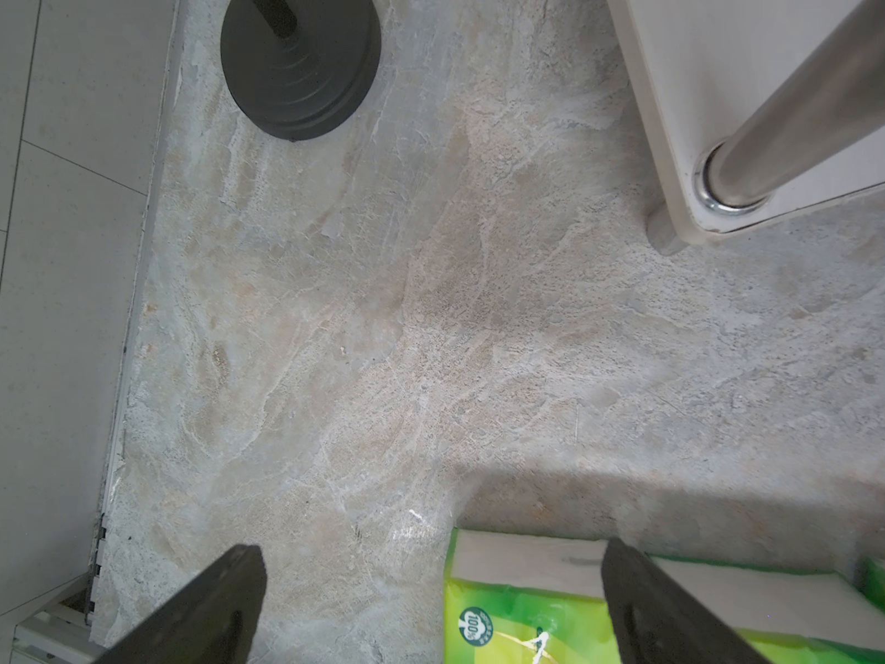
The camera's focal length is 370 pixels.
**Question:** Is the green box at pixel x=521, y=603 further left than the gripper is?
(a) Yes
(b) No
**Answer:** b

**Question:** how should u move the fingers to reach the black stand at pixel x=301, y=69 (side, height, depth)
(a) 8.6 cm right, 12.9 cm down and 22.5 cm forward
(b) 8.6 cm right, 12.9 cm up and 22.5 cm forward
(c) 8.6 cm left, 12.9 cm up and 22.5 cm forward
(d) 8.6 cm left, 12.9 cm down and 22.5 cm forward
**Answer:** c

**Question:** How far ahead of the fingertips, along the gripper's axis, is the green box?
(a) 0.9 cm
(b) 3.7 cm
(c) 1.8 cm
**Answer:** b

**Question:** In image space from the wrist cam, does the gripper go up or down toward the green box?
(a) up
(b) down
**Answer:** b

